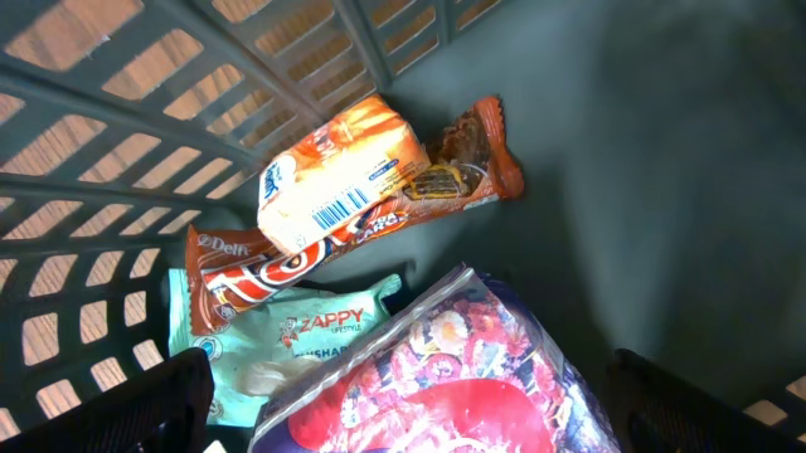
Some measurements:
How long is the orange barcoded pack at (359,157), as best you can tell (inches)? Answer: ~3in.
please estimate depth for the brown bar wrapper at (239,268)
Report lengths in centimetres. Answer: ~18cm.
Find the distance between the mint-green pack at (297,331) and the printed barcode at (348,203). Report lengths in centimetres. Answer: ~7cm.
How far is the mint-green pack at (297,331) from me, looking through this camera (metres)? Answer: ~0.20m.
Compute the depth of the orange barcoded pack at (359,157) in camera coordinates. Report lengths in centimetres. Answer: ~17cm.
